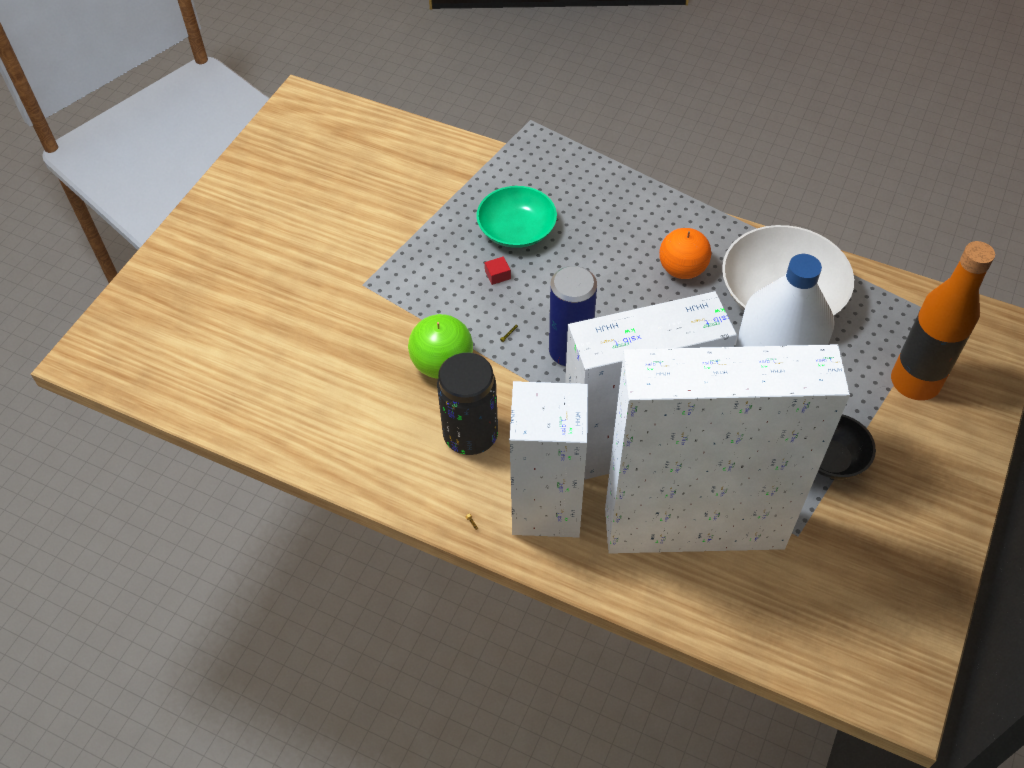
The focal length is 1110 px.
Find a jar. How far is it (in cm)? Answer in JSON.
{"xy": [468, 403], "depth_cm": 120.2}
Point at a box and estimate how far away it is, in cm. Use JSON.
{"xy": [719, 445], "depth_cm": 103.3}
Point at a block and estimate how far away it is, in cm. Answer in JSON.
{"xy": [497, 270], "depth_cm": 142.3}
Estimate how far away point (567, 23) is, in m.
3.22
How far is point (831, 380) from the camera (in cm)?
97.6
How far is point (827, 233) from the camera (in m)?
2.74
